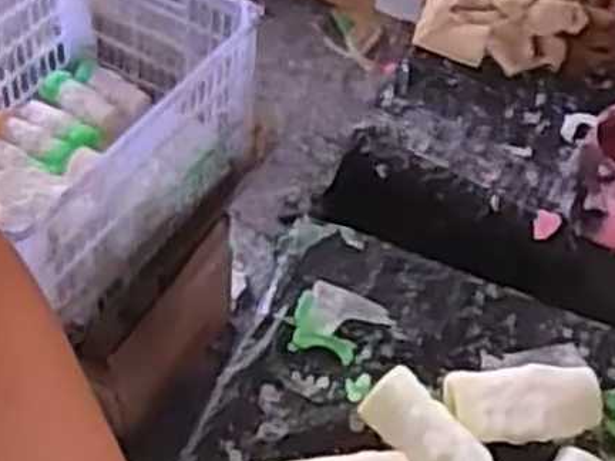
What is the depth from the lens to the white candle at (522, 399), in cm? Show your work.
Opposite edges: (445, 405), (602, 397)
Actual size across the line of sight ≈ 12.1 cm
Apparent size = √((602 − 445)² + (405 − 397)²) = 157 px
Focal length ≈ 1020 px
Distance = focal length × actual size / apparent size = 1020 × 12.1 / 157 = 78.6 cm
